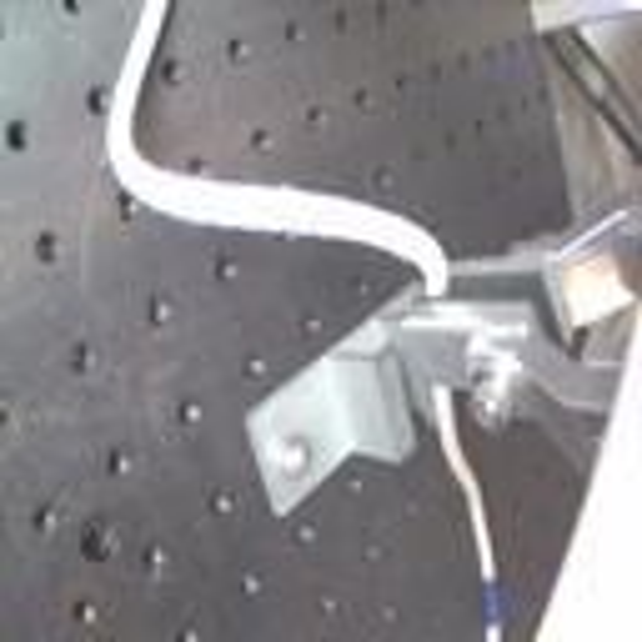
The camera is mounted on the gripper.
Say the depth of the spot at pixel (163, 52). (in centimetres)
15.0 centimetres.
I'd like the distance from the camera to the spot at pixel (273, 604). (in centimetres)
17.5 centimetres.
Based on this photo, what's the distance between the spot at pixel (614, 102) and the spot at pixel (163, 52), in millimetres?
500 millimetres.
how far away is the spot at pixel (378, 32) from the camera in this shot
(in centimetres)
20.3 centimetres.
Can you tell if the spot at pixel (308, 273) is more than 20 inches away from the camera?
No.
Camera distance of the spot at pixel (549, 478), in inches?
11.4 inches.
